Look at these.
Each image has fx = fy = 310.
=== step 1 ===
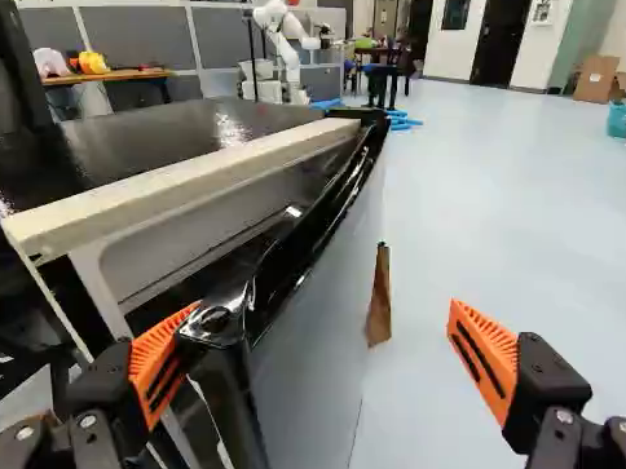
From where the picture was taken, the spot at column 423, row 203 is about 1.99 m away.
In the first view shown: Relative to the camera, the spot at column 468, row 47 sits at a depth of 6.49 m.
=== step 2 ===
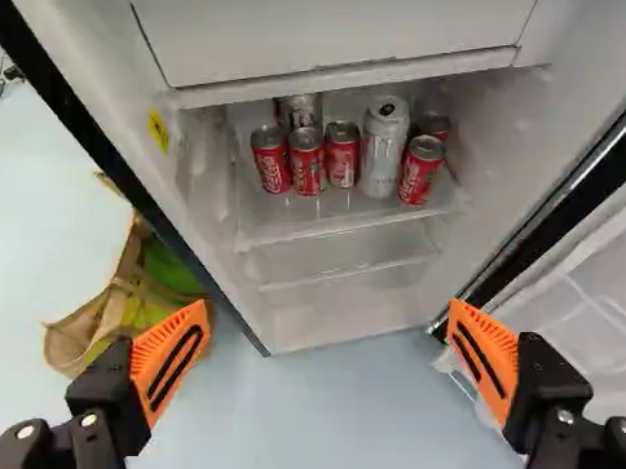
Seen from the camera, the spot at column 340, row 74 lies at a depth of 0.30 m.
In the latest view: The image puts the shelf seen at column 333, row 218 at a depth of 0.49 m.
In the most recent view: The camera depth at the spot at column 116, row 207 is 1.06 m.
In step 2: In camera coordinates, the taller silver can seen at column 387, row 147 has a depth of 0.44 m.
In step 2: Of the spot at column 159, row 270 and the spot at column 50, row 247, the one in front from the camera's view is the spot at column 159, row 270.
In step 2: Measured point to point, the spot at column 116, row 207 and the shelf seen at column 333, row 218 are 0.90 m apart.
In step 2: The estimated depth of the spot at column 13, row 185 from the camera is 1.15 m.
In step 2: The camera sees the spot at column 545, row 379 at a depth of 0.11 m.
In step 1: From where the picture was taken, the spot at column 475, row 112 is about 4.43 m away.
